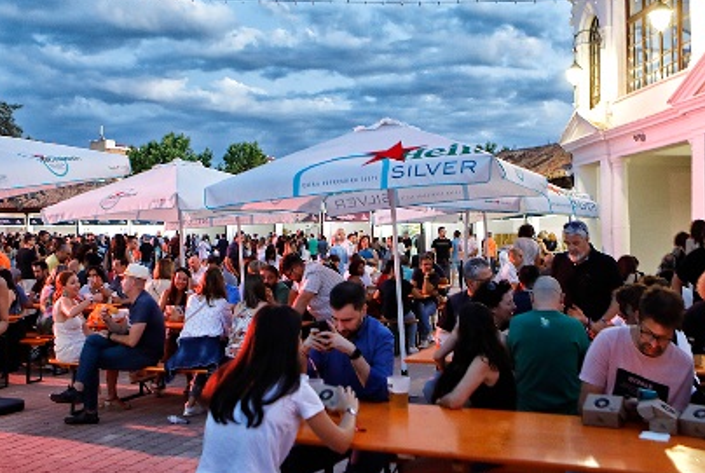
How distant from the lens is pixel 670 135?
56.7 feet

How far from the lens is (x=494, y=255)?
19901mm

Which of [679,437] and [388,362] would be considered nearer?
[679,437]

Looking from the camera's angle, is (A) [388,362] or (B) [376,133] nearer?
(A) [388,362]

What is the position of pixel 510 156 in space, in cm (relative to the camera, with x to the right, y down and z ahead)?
(597, -305, 3040)

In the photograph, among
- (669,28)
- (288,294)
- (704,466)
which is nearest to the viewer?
(704,466)

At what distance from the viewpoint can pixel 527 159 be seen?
28895mm

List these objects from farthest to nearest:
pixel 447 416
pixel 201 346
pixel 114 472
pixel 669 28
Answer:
pixel 669 28
pixel 201 346
pixel 114 472
pixel 447 416

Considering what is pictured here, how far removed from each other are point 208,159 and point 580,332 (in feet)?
229

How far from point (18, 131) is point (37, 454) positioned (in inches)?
850

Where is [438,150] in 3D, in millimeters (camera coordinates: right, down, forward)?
(684, -680, 6365)

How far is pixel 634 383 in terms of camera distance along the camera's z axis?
13.6 feet

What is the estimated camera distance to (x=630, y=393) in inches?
164

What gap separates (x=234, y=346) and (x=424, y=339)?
6280 millimetres

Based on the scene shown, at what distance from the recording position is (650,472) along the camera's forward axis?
312 cm

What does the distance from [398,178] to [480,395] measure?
2070mm

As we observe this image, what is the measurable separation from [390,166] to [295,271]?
160 inches

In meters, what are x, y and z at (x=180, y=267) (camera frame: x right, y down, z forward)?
(-2.40, 0.43, 11.34)

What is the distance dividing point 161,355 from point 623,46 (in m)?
15.8

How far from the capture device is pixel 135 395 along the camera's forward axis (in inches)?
356

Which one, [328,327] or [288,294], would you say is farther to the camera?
[288,294]

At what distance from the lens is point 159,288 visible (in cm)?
1084

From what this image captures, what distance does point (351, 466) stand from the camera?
4.24 m
